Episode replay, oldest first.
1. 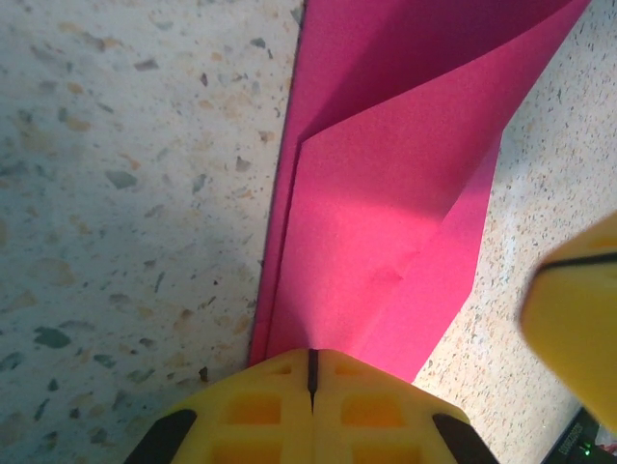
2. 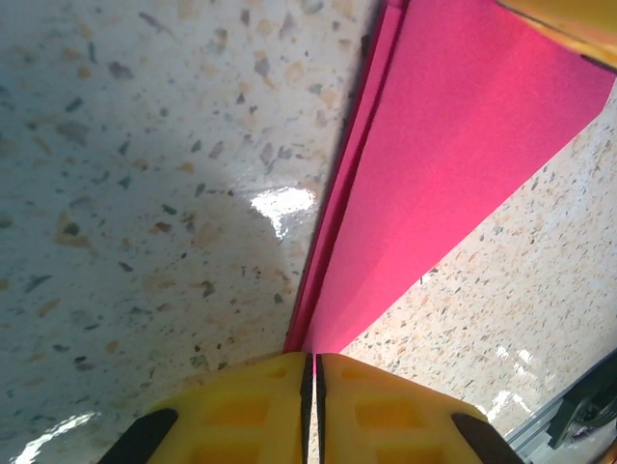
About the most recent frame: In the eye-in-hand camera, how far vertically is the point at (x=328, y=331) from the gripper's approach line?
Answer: Up by 0.7 cm.
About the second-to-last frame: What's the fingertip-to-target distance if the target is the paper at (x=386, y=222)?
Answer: About 4.1 cm.
